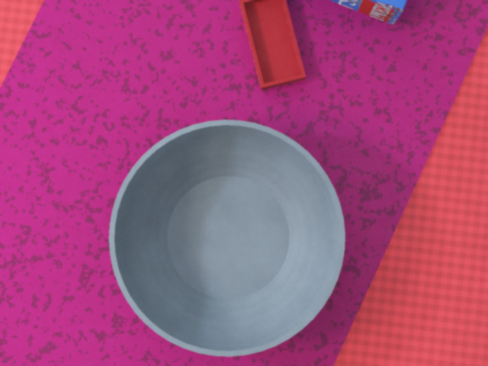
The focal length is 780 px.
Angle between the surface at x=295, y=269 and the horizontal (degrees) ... 39
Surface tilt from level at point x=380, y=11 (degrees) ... 90
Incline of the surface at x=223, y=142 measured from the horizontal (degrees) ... 55
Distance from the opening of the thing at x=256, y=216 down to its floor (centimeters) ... 5.3
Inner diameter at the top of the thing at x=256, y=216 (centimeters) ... 16.4
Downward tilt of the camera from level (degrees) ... 86
